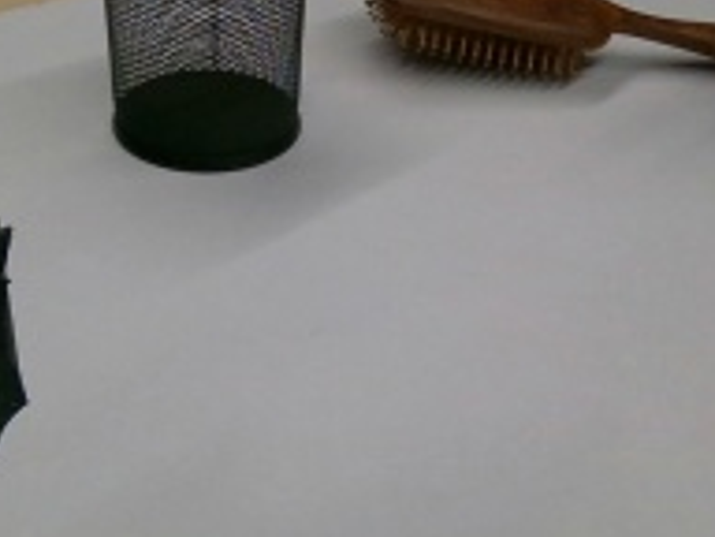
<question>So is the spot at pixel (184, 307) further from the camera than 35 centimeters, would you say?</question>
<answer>nope</answer>
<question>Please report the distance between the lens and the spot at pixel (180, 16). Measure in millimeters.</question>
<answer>294 millimeters</answer>
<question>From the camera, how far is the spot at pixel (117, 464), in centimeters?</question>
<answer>22.0 centimeters</answer>
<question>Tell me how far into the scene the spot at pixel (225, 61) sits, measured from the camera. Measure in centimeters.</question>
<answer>30.7 centimeters</answer>
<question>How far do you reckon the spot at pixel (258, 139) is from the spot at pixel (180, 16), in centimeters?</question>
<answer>6.2 centimeters</answer>
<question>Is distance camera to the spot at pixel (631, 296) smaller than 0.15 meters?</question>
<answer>nope</answer>
